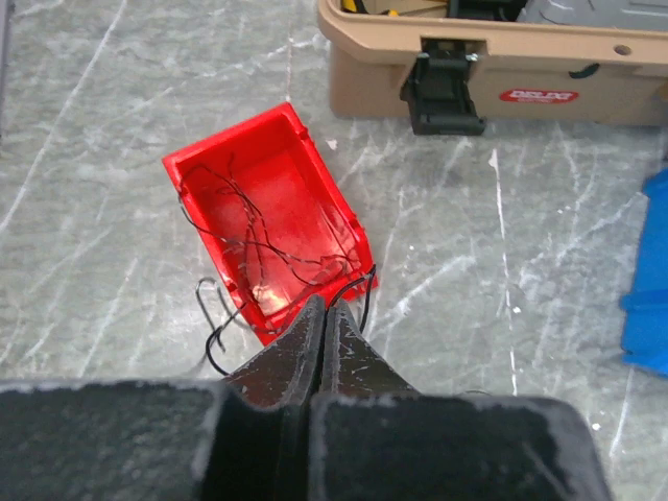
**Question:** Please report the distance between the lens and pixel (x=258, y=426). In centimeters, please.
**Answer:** 4.3 centimeters

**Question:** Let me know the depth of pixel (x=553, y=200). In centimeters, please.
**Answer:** 48.5 centimeters

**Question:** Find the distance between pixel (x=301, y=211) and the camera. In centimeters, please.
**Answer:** 45.7 centimeters

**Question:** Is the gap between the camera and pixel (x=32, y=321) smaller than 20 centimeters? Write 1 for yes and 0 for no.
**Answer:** 0

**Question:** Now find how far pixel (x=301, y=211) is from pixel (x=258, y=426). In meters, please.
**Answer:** 0.418 meters

